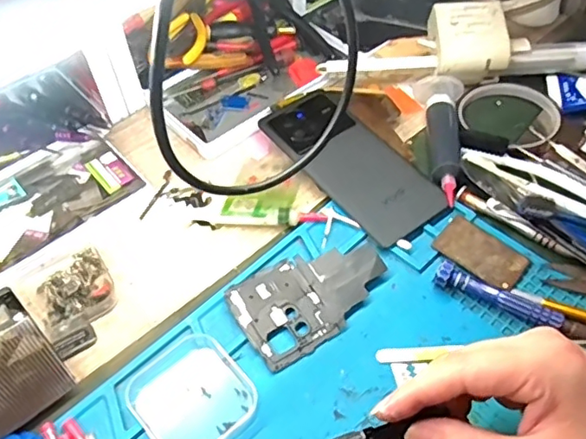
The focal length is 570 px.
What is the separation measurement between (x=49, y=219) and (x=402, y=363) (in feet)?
0.939

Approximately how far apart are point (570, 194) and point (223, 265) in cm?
26.6

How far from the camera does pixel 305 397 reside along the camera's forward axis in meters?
0.347

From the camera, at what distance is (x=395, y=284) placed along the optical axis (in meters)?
0.392

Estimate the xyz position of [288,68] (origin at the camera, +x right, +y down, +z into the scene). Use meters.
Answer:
(-0.004, -0.145, 0.544)

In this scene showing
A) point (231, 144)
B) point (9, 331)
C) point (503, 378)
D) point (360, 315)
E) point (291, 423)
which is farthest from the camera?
point (231, 144)

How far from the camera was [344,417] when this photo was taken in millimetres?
337

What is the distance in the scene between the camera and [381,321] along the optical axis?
1.235ft

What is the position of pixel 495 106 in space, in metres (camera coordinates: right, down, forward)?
(0.183, -0.102, 0.511)

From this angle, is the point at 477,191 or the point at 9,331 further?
the point at 477,191

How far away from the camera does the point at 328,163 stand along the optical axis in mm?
449

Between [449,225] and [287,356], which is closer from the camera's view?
[287,356]

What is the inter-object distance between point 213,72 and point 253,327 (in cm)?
27.2

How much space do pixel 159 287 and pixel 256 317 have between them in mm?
81

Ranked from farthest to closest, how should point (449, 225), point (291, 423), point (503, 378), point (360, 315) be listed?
point (449, 225) > point (360, 315) > point (291, 423) > point (503, 378)

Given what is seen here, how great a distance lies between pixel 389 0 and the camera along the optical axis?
0.600 m

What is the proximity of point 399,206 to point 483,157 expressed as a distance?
8.6cm

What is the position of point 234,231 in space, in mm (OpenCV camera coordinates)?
(-45, 9, 430)

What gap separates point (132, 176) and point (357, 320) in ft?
0.723

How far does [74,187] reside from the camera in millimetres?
459

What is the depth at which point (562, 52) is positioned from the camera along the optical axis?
503 millimetres

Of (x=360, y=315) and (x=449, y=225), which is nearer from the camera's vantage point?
(x=360, y=315)

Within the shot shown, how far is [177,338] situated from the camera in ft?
1.216
